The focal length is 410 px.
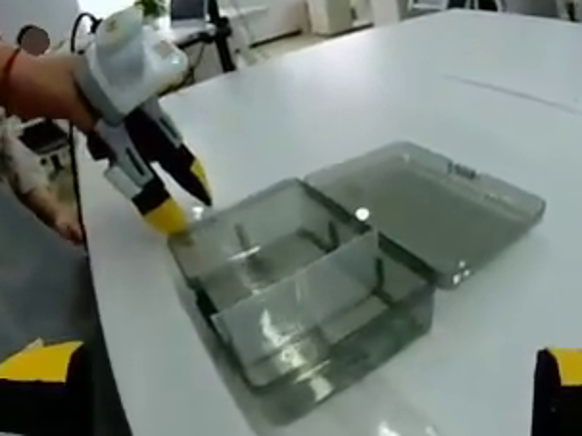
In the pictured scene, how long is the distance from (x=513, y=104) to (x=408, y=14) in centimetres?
358.3

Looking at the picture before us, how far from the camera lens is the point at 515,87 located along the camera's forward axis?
50.4 centimetres

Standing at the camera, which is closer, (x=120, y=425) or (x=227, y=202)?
(x=120, y=425)

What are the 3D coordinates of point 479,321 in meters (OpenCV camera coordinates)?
(0.114, 0.067, 0.227)

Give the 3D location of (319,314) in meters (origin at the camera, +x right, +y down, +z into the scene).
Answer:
(0.018, 0.061, 0.253)

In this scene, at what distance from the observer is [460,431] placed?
0.174 meters

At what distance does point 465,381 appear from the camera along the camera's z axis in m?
0.196

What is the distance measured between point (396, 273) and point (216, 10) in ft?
3.255

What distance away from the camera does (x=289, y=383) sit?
17.8 cm

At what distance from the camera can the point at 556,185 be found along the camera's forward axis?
1.013ft

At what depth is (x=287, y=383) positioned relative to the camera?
0.178 m

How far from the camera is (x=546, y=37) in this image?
0.712 metres

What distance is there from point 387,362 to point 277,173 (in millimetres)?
262

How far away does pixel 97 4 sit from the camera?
3934 mm

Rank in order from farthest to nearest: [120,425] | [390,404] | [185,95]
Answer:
1. [185,95]
2. [120,425]
3. [390,404]

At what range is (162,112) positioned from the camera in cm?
36.5

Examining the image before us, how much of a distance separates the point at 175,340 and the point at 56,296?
12.2 cm

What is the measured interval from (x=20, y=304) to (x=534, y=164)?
1.522 ft

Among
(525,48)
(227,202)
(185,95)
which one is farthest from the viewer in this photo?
(185,95)

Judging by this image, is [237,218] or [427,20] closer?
[237,218]

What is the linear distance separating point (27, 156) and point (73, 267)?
739 mm

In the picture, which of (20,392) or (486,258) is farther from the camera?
(486,258)

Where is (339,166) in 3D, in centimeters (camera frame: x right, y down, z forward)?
(4.1, -4.4, 34.5)
